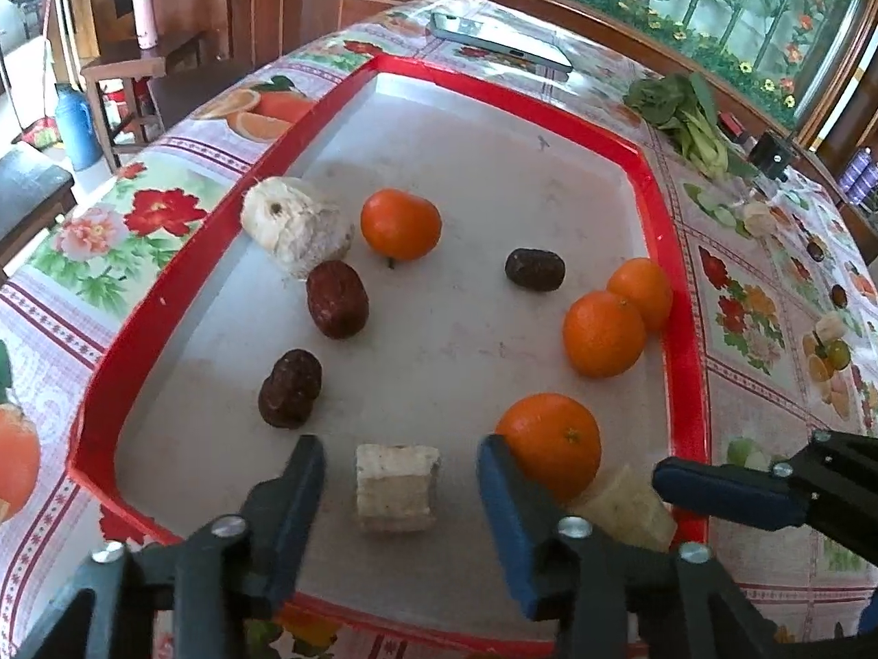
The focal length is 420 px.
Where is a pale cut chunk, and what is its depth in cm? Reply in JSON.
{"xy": [397, 487], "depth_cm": 10.8}
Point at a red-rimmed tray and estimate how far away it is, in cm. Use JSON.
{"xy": [180, 269], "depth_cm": 13.4}
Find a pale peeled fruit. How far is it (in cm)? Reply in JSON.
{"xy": [296, 228], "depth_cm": 14.5}
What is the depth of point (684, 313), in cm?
16.5
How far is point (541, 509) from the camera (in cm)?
8.3
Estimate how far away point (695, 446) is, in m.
0.130
